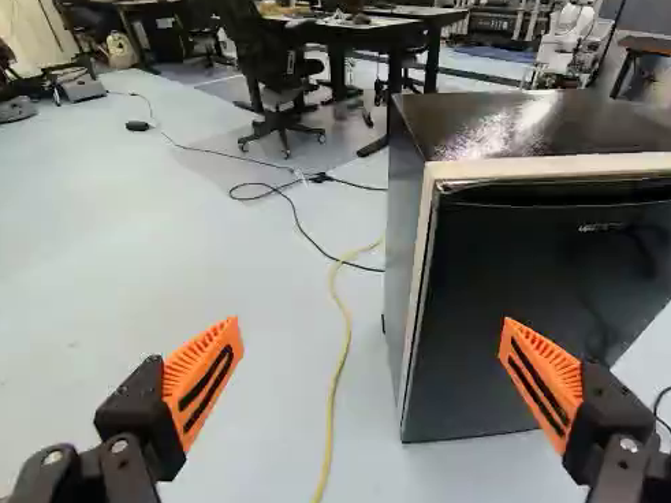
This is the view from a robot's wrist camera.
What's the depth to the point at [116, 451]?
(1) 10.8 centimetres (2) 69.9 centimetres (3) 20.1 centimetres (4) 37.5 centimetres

(1)

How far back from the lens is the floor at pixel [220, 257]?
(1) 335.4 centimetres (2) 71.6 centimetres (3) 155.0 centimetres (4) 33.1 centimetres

(3)

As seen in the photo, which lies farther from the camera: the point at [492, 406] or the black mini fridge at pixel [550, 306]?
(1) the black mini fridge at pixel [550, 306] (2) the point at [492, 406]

(2)

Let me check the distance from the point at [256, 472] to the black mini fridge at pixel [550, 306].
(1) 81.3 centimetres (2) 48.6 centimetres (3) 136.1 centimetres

(1)

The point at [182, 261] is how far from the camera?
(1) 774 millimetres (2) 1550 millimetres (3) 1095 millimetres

(2)

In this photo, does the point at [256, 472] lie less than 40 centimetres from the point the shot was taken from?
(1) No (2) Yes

(1)

